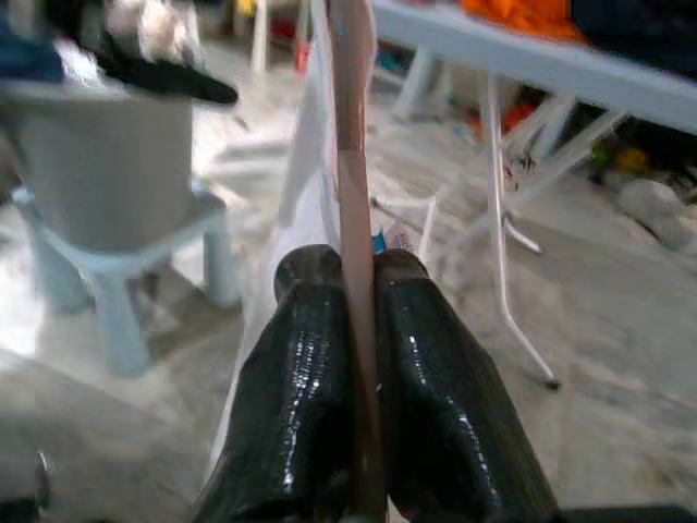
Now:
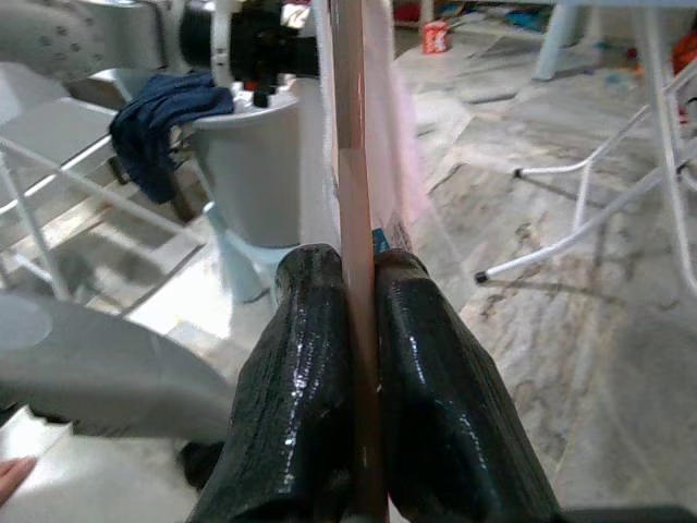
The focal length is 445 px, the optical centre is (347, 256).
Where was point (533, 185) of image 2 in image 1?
[386, 215]
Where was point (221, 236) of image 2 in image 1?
[35, 234]
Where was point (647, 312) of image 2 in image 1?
hidden
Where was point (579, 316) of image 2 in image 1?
hidden
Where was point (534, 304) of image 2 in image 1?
hidden
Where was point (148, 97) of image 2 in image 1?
out of view
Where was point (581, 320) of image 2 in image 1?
hidden
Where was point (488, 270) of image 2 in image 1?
hidden
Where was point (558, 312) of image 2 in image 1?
hidden
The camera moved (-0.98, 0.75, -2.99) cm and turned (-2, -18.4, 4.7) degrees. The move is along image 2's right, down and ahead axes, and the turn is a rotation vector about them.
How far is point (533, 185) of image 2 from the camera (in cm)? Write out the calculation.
Match in image 1: (386, 215)
Lens distortion: small
With the camera's turn undone = (386, 215) rotated by (2, 18.4, -4.7) degrees = (535, 185)
Disparity in x = 535 - 533 = 2 px, too small to triangulate
Depth by eye ≈ 136.8 cm
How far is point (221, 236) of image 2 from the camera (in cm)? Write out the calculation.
Match in image 1: (35, 234)
Lens distortion: small
With the camera's turn undone = (35, 234) rotated by (2, 18.4, -4.7) degrees = (212, 239)
Disparity in x = 212 - 221 = -9 px, too small to triangulate
Depth by eye ≈ 103.2 cm
